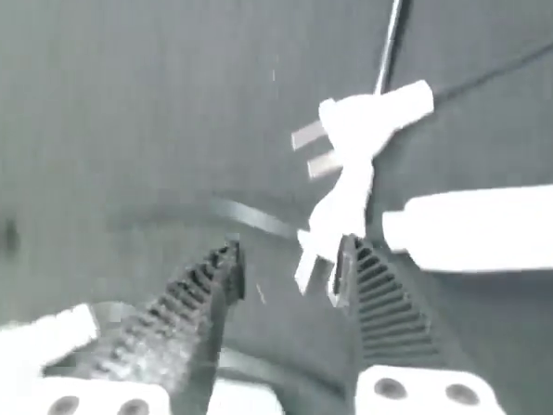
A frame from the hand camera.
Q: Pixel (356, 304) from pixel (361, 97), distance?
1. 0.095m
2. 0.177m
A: 1
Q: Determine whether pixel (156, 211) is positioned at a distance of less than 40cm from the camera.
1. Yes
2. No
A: 1
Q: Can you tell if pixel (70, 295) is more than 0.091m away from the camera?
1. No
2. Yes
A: 2
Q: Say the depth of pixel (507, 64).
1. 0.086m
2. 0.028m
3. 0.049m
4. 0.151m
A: 4
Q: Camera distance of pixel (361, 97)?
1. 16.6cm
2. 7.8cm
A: 1
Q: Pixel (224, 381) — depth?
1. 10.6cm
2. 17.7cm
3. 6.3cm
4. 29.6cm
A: 2
